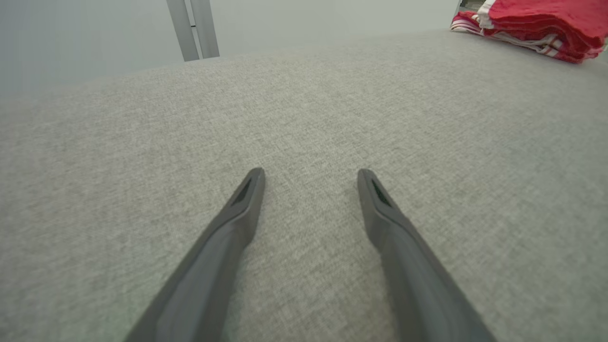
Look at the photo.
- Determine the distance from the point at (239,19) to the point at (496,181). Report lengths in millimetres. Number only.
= 578
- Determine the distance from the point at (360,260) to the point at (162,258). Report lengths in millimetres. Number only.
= 67
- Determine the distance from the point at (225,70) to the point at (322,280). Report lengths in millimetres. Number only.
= 194
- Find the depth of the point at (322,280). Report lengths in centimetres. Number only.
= 7.4
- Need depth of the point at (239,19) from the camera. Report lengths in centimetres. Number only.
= 51.6
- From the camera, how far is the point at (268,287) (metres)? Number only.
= 0.072
